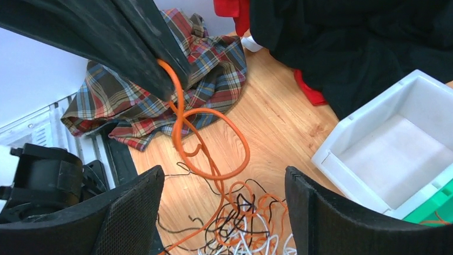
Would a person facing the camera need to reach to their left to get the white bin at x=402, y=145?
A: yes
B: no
A
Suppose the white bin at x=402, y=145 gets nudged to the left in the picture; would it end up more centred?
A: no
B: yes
B
